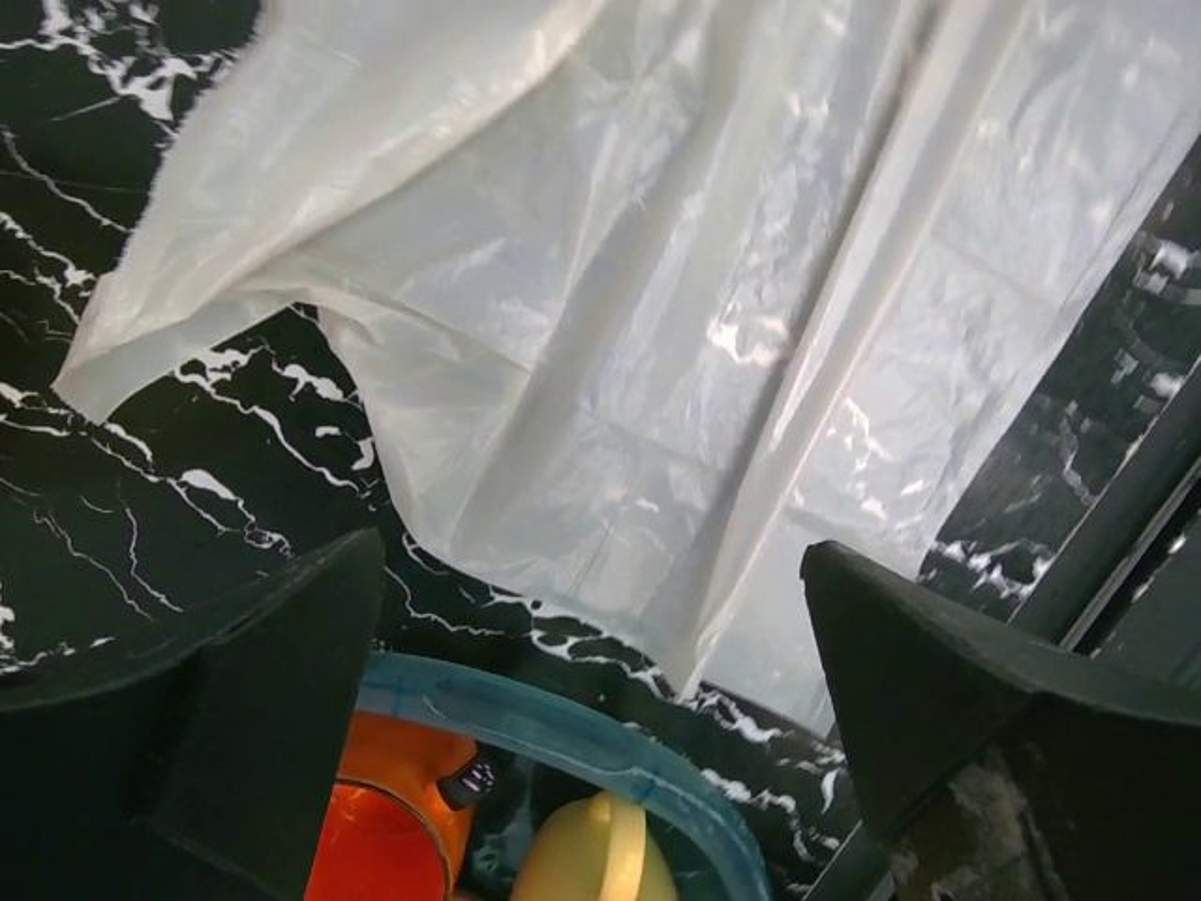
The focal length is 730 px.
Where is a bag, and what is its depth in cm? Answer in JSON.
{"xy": [695, 290], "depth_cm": 32.8}
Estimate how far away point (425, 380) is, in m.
0.34
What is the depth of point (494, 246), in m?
0.33
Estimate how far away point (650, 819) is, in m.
0.32
